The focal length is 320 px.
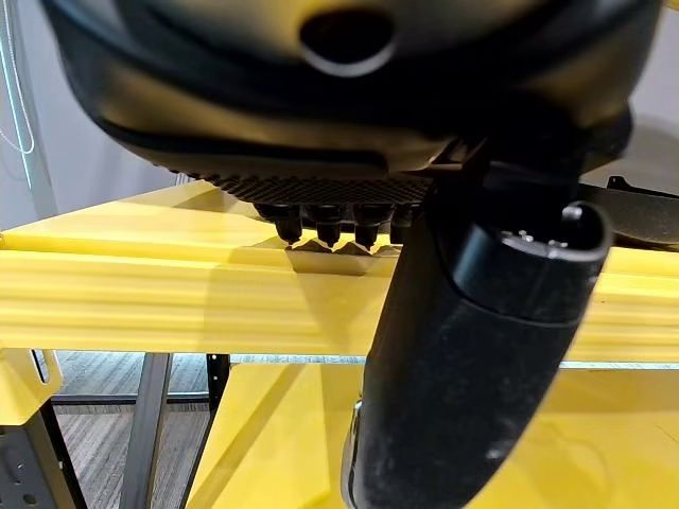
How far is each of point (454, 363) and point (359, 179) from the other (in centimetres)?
4.2

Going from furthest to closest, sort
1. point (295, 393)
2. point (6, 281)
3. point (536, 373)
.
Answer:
point (295, 393), point (6, 281), point (536, 373)

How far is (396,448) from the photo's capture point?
71 millimetres

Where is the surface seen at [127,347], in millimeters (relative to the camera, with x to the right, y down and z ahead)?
(-107, 37, 151)

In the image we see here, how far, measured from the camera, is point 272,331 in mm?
148

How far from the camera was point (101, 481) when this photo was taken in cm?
69.9

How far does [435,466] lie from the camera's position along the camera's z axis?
71 millimetres

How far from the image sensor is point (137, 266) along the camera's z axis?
13.3 centimetres

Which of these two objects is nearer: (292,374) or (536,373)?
(536,373)

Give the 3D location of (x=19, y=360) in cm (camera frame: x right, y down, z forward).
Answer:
(-16.7, 4.6, 15.7)

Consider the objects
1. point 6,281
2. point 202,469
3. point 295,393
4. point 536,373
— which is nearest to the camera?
point 536,373

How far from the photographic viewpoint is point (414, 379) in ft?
0.215

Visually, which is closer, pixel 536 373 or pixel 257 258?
pixel 536 373

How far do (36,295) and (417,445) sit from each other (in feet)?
0.542

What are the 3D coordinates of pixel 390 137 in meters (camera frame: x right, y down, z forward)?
(0.006, -0.022, 0.054)

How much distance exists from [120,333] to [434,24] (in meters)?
0.170

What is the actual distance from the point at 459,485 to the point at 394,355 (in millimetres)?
33

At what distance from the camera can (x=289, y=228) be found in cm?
11.8

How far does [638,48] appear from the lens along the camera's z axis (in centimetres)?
4.3

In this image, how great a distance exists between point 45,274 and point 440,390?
162 millimetres

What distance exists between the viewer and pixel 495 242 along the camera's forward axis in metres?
0.052

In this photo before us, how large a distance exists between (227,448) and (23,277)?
0.503 metres
